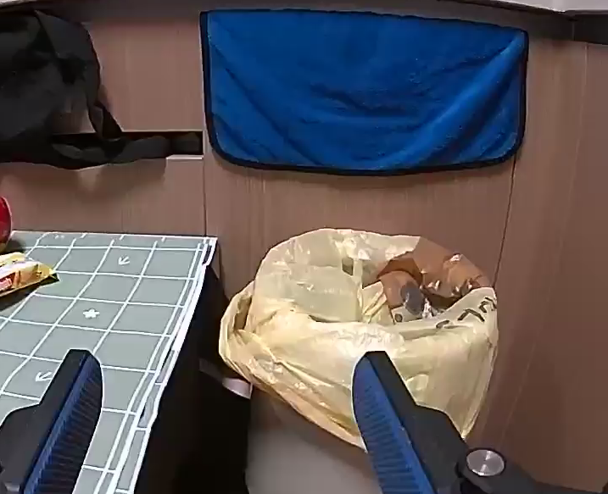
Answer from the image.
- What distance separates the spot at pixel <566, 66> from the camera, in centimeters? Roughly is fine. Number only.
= 53
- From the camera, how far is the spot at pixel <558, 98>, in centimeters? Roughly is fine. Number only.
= 55
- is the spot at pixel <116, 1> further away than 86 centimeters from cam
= No.
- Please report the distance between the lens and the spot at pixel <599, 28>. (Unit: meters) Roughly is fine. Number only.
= 0.45
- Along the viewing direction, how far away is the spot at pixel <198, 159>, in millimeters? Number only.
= 566
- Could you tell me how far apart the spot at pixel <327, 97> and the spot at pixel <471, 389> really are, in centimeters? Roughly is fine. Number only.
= 32
